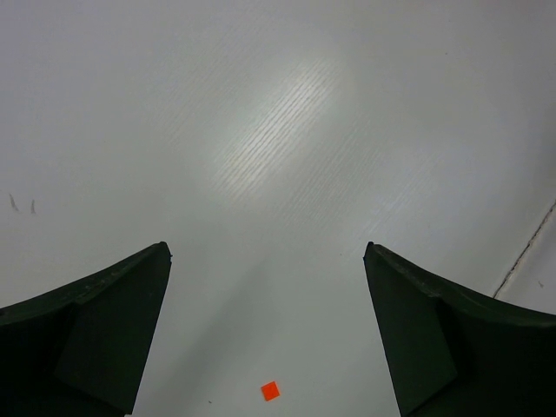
<question>I need to know: is the tiny orange-red brick at (270, 391) over 10 cm from the camera?
[A] Yes
[B] No</question>
<answer>[A]</answer>
<question>how far away is the table at (261, 130) from the camera in this shot
[A] 36.2 cm
[B] 11.9 cm
[C] 20.8 cm
[D] 6.9 cm</question>
<answer>[A]</answer>
<question>I'd like the distance from the camera to pixel (197, 244).
[A] 62.1 cm
[B] 19.6 cm
[C] 11.0 cm
[D] 34.9 cm</question>
<answer>[D]</answer>
<question>Of pixel (475, 136) and pixel (54, 134), which is a longer way from the camera?
[A] pixel (475, 136)
[B] pixel (54, 134)</question>
<answer>[A]</answer>
<question>Camera distance of pixel (281, 361)?
[A] 22.2 cm
[B] 36.5 cm</question>
<answer>[B]</answer>
<question>Can you tell how far pixel (226, 327) is from the camera?
[A] 74.4 cm
[B] 328.8 cm
[C] 156.4 cm
[D] 35.4 cm</question>
<answer>[D]</answer>
